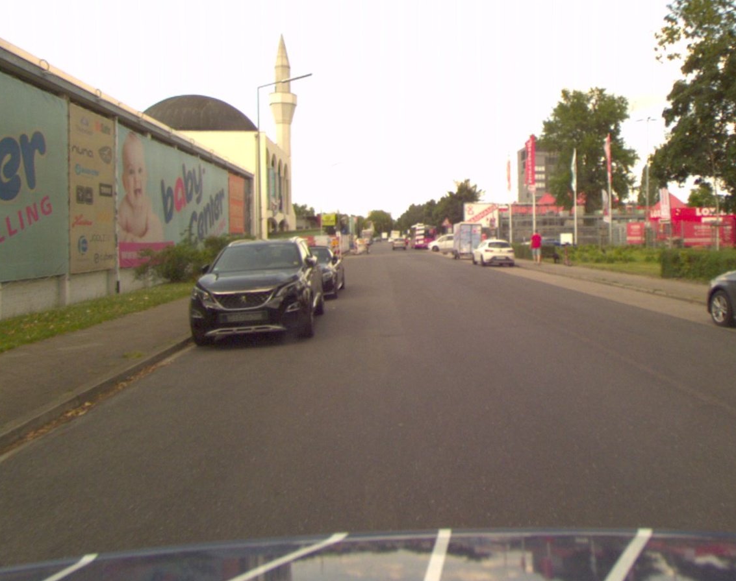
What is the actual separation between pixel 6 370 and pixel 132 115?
791 inches

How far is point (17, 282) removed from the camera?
1895 centimetres

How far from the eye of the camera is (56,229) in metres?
20.9

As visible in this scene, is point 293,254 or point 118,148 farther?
point 118,148

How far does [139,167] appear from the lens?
27574 millimetres

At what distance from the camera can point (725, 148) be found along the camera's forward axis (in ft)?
87.6

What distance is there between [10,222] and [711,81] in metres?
26.6

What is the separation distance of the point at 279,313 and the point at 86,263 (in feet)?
54.2

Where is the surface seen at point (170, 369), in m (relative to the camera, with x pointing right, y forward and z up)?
(-2.66, 8.87, -1.05)

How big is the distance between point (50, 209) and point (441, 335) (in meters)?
15.8

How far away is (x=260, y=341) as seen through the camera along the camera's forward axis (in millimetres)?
10534

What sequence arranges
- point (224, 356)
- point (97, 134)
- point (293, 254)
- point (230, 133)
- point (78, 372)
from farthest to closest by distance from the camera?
point (230, 133), point (97, 134), point (293, 254), point (224, 356), point (78, 372)

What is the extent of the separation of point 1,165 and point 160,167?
12267 millimetres

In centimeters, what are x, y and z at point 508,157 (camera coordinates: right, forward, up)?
(1707, 6711, 1573)

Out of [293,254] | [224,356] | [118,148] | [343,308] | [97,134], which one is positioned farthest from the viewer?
[118,148]

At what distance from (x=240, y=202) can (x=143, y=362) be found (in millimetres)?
39232

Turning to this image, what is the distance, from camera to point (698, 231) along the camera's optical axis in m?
41.0

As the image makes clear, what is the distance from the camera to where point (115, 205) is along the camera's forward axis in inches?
993

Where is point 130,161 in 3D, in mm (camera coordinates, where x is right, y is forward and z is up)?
(-9896, 26489, 5625)

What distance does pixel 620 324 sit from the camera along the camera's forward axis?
1068 centimetres

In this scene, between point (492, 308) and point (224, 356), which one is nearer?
point (224, 356)

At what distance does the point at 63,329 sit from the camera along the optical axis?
11945 millimetres

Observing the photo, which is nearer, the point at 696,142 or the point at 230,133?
the point at 696,142
